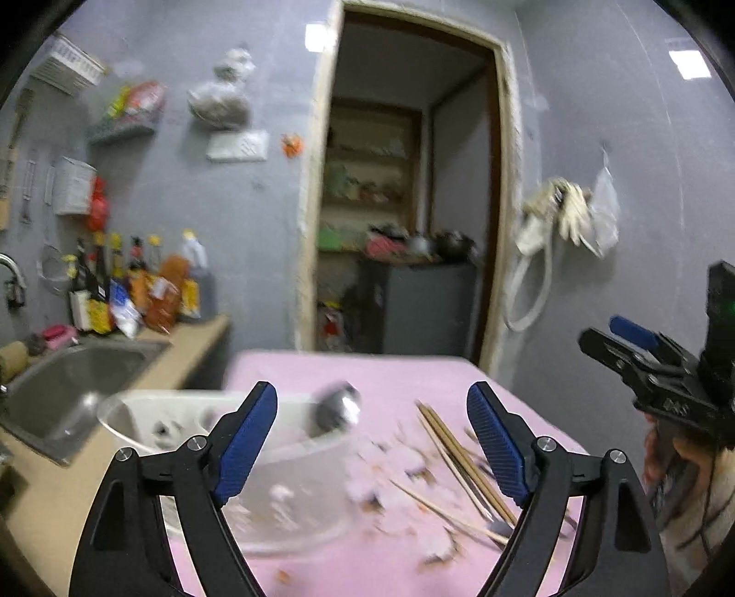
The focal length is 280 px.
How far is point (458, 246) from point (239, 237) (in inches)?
40.34

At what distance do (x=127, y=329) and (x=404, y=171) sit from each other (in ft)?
6.87

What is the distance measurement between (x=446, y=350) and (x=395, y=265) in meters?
0.53

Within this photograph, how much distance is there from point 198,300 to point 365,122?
197.3cm

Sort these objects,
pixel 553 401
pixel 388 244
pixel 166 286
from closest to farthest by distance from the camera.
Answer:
pixel 166 286 → pixel 553 401 → pixel 388 244

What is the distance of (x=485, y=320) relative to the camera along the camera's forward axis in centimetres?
106.8

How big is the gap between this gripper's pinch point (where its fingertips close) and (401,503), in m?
0.18

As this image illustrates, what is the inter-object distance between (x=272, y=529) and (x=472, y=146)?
1.72 meters

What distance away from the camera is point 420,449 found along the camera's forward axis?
1.023ft

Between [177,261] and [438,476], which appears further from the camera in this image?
[177,261]

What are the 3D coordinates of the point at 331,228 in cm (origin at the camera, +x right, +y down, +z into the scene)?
(-28.0, -60.4, 203.0)

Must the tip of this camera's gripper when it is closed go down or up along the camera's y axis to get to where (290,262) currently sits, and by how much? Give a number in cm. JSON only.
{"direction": "up", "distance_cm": 16.9}

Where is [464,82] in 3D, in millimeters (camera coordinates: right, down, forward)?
(600, -1428, 1266)

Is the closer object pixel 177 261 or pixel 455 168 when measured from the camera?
pixel 177 261

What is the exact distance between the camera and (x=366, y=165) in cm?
198.6

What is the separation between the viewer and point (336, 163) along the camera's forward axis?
75.52 inches

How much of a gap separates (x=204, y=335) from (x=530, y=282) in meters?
1.10

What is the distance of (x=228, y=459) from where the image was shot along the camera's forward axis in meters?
0.07

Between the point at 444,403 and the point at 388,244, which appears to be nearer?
the point at 444,403

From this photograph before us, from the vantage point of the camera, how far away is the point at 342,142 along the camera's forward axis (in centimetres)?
189.2

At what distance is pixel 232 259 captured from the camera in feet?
2.38

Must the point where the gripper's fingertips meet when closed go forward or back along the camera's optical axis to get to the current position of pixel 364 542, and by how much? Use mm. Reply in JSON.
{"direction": "forward", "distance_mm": 50}

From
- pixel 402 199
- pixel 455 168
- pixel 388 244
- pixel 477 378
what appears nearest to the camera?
pixel 477 378

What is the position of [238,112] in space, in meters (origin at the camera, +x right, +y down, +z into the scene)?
(-0.354, -0.537, 0.565)

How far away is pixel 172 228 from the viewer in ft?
2.14

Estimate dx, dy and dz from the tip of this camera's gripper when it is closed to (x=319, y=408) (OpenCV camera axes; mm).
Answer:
(-34, 33, 51)

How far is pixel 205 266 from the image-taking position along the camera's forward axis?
0.65 metres
